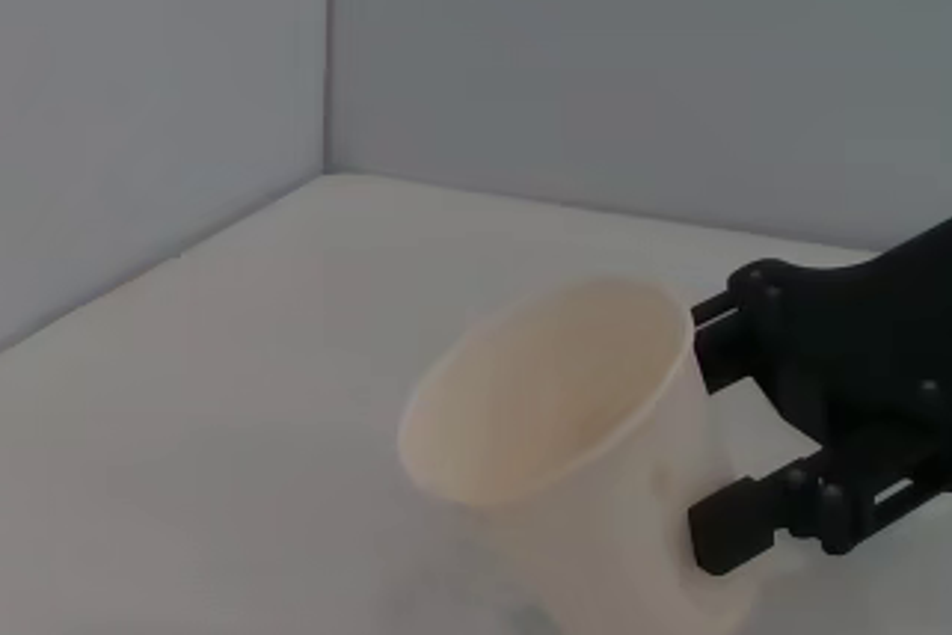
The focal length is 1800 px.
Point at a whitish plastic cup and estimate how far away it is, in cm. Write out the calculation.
Pixel: (564, 422)
Endpoints: (480, 327), (748, 600)
Size in pixels = √((748 - 480)² + (600 - 327)²) = 383 px
Actual size ≈ 9.8 cm
Distance from the camera = focal length · actual size / size in pixels = 1800 · 9.8 / 383 = 46.1 cm
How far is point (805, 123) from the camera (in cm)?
84.1
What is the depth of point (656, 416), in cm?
41.8
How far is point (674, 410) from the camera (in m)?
0.422
